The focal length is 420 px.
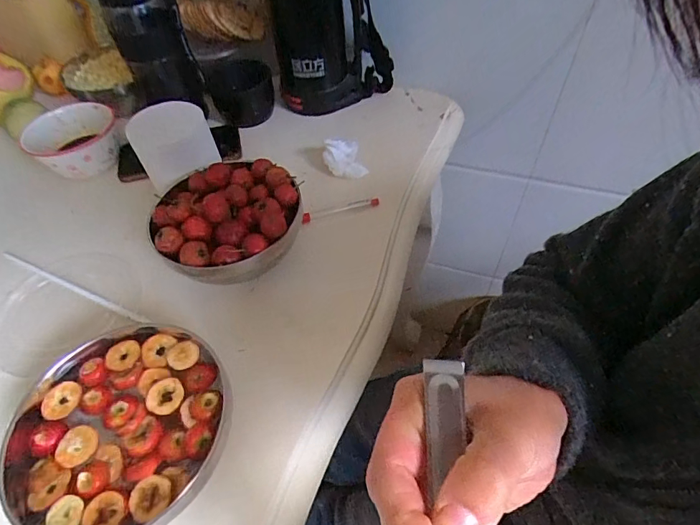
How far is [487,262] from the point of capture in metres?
0.934

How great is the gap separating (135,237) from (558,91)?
23.53 inches

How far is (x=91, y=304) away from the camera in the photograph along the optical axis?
16.28 inches

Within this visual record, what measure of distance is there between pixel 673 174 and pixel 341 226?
1.023ft

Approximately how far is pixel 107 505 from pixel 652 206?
413 millimetres

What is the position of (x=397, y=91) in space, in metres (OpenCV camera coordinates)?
(0.071, -0.253, 0.623)

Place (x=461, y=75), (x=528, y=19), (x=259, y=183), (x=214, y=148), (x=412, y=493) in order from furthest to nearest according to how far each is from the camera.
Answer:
(x=461, y=75)
(x=528, y=19)
(x=214, y=148)
(x=259, y=183)
(x=412, y=493)

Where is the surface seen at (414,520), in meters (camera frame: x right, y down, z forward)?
(0.023, 0.091, 0.148)

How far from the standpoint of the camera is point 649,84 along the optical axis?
54.7 centimetres

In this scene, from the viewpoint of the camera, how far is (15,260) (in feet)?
1.524

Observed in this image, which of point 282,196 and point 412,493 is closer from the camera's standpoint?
point 412,493

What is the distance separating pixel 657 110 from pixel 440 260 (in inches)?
19.49

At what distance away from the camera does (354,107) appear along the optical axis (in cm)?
60.7

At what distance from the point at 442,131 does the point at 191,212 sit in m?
0.367

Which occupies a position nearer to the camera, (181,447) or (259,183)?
(181,447)

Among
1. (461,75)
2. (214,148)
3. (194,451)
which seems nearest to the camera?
(194,451)

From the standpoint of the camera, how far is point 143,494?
27.4 cm

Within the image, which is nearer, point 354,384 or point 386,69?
point 354,384

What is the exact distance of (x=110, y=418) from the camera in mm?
305

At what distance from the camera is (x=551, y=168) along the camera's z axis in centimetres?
68.8

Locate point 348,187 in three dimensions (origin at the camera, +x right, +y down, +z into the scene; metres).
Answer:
(-0.001, -0.092, 0.518)

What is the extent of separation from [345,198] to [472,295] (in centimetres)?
62.2

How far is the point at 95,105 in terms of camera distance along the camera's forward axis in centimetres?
54.9
